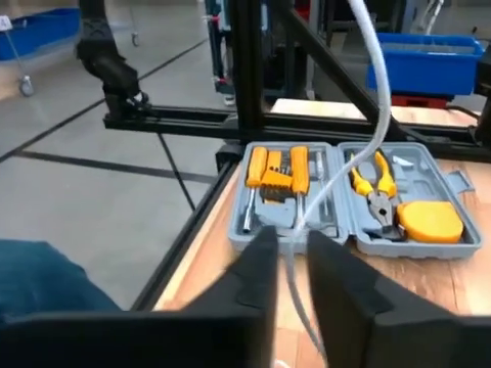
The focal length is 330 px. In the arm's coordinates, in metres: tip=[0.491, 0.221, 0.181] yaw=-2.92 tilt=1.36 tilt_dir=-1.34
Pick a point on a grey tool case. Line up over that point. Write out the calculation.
Grey tool case: at (426, 184)
Spot straight below the gripper: below the image
Error right in the image ≈ 0.181 m
Error up in the image ≈ 0.261 m
Image right, in the arm's axes = (cos(yaw), sin(yaw)) = (cos(-2.92), sin(-2.92)) = (-0.976, -0.220)
Image up, in the arm's axes = (-sin(yaw), cos(yaw)) = (0.220, -0.976)
Move = error right × image right + error up × image up = 0.181 × (-0.976, -0.220) + 0.261 × (0.220, -0.976) = (-0.119, -0.295) m
New position = tip + move = (0.491, 0.221) + (-0.119, -0.295) = (0.372, -0.074) m
Distance to move = √((-0.119)² + (-0.295)²) = 0.318 m
Already lined up (within 0.02 m)? 0.318 ≥ 0.02, so no
